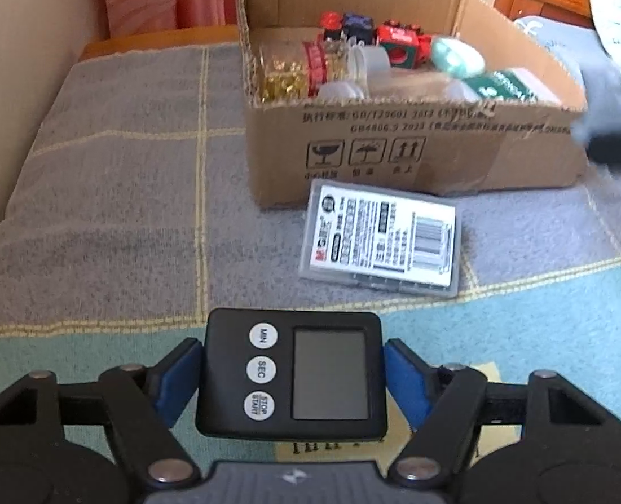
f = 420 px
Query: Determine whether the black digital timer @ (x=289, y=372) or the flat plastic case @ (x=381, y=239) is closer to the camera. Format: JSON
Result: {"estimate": "black digital timer"}
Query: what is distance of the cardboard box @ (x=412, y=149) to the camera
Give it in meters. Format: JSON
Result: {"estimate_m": 0.23}
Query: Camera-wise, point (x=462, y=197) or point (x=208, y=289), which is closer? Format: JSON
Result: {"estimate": "point (x=208, y=289)"}
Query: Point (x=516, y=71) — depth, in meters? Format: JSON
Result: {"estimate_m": 0.28}
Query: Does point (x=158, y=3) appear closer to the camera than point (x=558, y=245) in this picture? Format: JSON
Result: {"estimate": false}
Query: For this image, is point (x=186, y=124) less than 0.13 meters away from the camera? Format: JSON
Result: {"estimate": false}
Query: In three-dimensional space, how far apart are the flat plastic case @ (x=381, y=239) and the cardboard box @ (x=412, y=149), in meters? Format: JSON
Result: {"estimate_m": 0.06}
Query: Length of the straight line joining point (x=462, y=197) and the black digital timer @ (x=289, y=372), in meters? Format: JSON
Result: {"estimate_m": 0.19}
